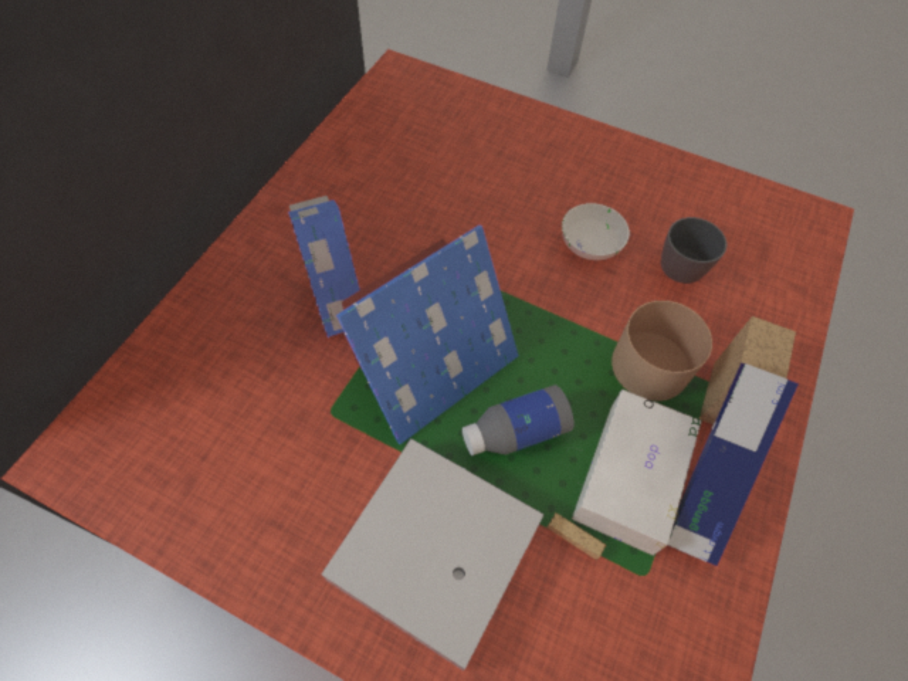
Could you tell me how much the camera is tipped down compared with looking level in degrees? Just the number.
59
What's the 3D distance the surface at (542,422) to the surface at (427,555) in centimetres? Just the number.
17.4
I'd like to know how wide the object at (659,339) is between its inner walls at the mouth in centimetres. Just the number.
8.9
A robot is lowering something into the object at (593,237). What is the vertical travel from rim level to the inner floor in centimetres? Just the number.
2.0
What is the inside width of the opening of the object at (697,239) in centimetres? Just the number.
6.7
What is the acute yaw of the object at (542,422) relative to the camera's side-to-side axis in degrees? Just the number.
21
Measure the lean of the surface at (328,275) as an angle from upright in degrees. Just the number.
26
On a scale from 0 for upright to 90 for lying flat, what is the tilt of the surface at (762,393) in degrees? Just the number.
55
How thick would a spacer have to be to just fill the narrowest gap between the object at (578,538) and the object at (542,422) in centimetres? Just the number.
7.2
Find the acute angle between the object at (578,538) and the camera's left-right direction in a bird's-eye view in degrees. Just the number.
34
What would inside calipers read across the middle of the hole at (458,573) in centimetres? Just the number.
1.2
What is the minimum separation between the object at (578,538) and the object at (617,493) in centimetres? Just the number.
0.8
